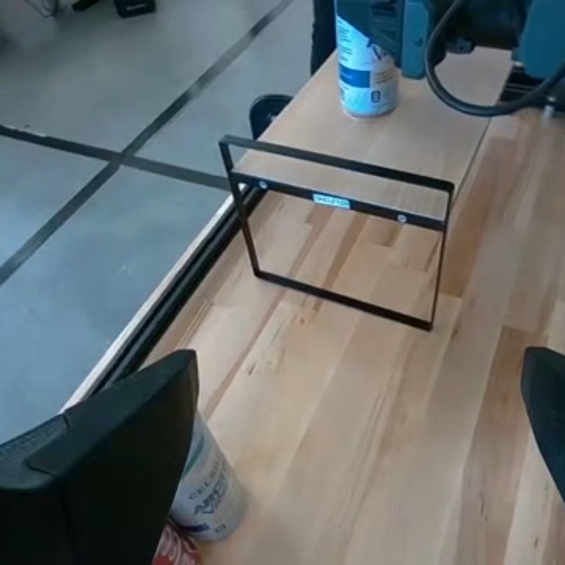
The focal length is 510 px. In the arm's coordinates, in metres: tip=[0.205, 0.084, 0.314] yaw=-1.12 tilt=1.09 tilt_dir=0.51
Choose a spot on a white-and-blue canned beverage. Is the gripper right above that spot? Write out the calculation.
White-and-blue canned beverage: at (369, 76)
Where the gripper would land: below the image
Error right in the image ≈ 0.025 m
Error up in the image ≈ 0.393 m
Image right, in the arm's axes = (cos(yaw), sin(yaw)) = (cos(-1.12), sin(-1.12)) = (0.436, -0.900)
Image up, in the arm's axes = (-sin(yaw), cos(yaw)) = (0.900, 0.436)
Move = error right × image right + error up × image up = 0.025 × (0.436, -0.900) + 0.393 × (0.900, 0.436) = (0.365, 0.149) m
Goal = tip + move = (0.205, 0.084) + (0.365, 0.149) = (0.570, 0.233) m
Distance to move = √(0.365² + 0.149²) = 0.394 m
Lined up (within 0.02 m)? 0.394 ≥ 0.02, so no
